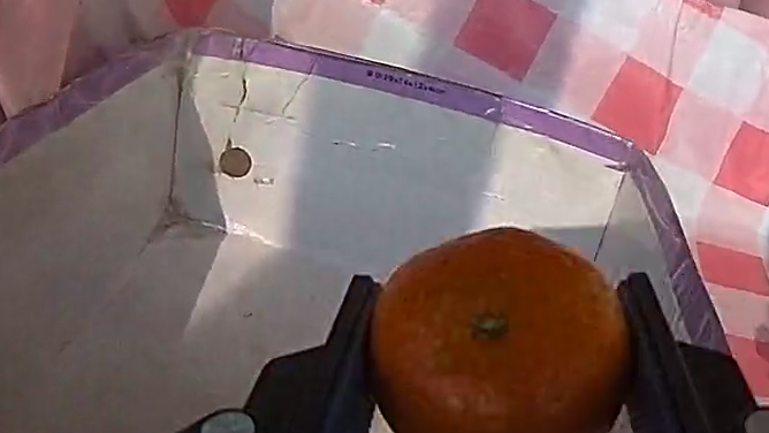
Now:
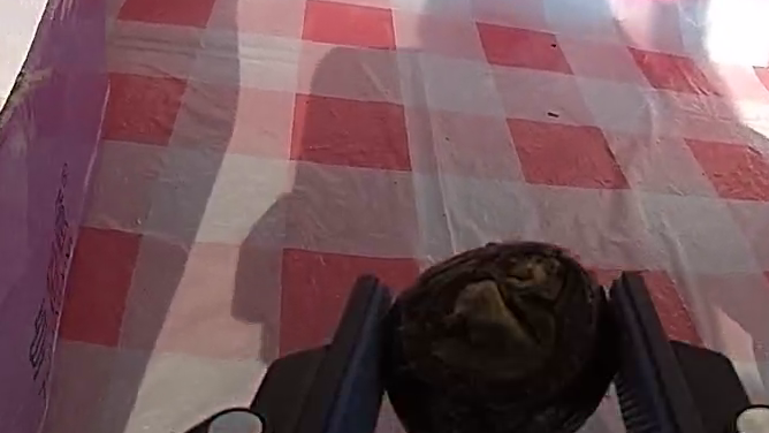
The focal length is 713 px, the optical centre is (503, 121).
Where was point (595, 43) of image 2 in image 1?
out of view
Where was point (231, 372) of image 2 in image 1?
out of view
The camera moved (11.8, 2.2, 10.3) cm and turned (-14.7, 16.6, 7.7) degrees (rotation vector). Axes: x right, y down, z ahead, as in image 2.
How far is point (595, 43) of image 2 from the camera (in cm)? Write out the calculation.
In image 1: out of view, so can't triangulate
Estimated depth ~ 50.8 cm
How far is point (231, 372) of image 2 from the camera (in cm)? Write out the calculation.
In image 1: out of view, so can't triangulate
Estimated depth ~ 21.6 cm
